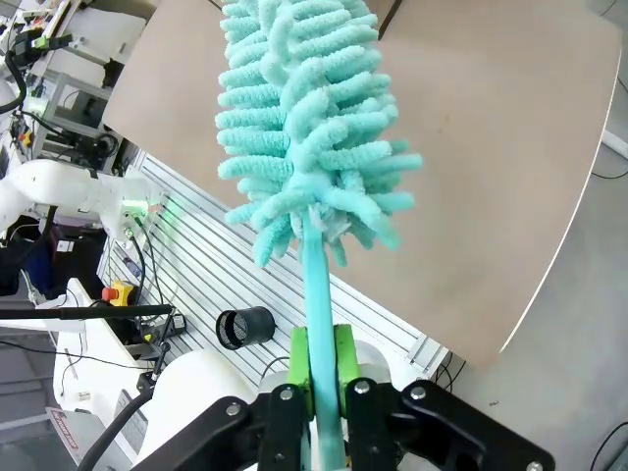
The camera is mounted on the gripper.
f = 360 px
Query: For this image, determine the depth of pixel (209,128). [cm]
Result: Approximately 74.7 centimetres.
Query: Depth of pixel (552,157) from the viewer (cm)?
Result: Approximately 39.8 centimetres.
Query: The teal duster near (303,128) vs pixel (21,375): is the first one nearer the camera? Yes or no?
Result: yes
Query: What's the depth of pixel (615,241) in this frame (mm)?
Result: 1026 millimetres from the camera.
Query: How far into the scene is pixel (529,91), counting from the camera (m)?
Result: Looks like 0.413 metres.
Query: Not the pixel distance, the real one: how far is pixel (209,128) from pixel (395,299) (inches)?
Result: approx 21.2 inches
